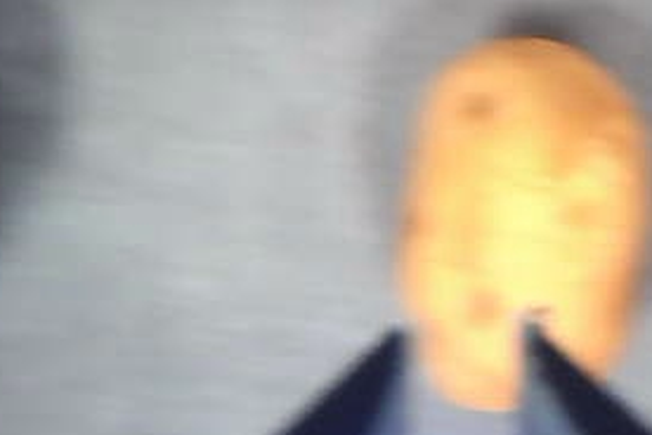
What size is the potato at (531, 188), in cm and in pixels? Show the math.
Real span ≈ 9.3 cm
Opposite edges: (509, 408), (546, 41)
Apparent span = √((546 - 509)² + (408 - 41)²) = 369 px
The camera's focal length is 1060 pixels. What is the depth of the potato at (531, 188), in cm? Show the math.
Depth = focal length × real span / apparent span = 1060 × 9.3 / 369 = 26.7 cm
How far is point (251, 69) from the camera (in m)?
0.322
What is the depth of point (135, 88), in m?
0.332
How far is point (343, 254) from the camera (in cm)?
31.8
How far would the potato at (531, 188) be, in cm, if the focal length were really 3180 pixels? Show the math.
Depth = focal length × real span / apparent span = 3180 × 9.3 / 369 = 80.1 cm
